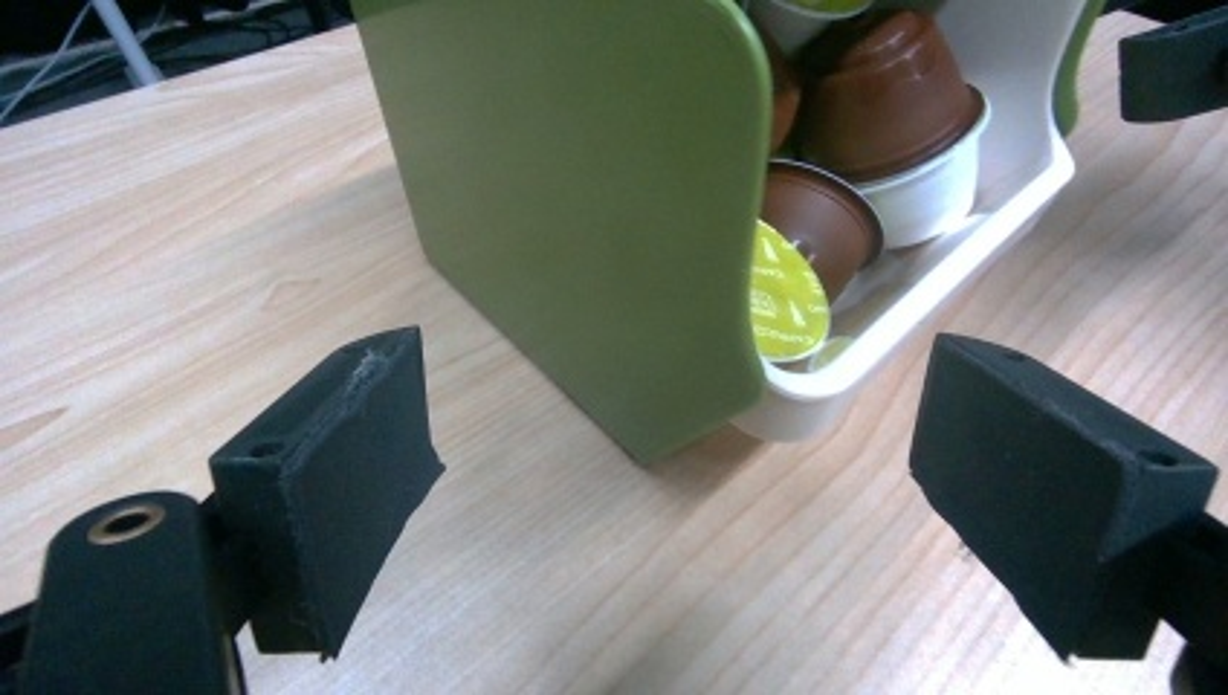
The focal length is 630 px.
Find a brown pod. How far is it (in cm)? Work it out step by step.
Position in the image: (815, 209)
Edge pixels: (776, 163), (862, 268)
Size in the image = √((862 − 776)² + (268 − 163)²) = 136 px
True size ≈ 4.0 cm
Depth = focal length × true size / size in the image = 630 × 4.0 / 136 = 18.5 cm
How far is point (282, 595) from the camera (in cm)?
6.8
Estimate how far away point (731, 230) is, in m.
0.099
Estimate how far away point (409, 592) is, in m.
0.158
